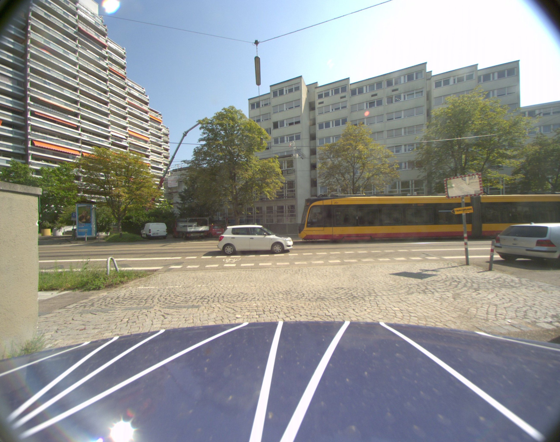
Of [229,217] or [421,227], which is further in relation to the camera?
[229,217]

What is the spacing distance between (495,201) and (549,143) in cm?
1940

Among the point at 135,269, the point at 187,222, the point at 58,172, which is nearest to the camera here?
the point at 135,269

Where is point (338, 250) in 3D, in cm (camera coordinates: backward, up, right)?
(-1151, -161, 333)

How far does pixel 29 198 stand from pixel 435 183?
6047cm

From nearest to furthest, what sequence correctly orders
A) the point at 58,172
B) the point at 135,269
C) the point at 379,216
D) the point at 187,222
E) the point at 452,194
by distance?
the point at 452,194 < the point at 135,269 < the point at 379,216 < the point at 187,222 < the point at 58,172

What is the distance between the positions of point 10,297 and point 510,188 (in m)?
42.1

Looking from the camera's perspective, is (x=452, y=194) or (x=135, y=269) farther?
(x=135, y=269)

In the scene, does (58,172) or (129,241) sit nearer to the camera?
(129,241)

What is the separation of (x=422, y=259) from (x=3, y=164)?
62.7 m

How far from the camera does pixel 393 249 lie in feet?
37.2

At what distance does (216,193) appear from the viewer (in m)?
23.0

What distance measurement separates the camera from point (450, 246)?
1232 cm

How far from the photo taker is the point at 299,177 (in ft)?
100

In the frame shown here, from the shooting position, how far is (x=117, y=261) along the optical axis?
9.54m

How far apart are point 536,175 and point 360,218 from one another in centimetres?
2719

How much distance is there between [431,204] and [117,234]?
29.6m

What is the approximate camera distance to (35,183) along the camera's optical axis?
101 ft

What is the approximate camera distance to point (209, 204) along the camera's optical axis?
24.0 metres

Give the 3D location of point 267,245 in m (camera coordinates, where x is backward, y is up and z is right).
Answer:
(-10.02, -1.15, -0.69)

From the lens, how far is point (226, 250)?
9.85 meters

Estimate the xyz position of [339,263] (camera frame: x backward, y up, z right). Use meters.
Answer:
(-8.42, -1.72, 2.49)

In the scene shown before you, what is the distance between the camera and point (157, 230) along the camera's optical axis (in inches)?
800
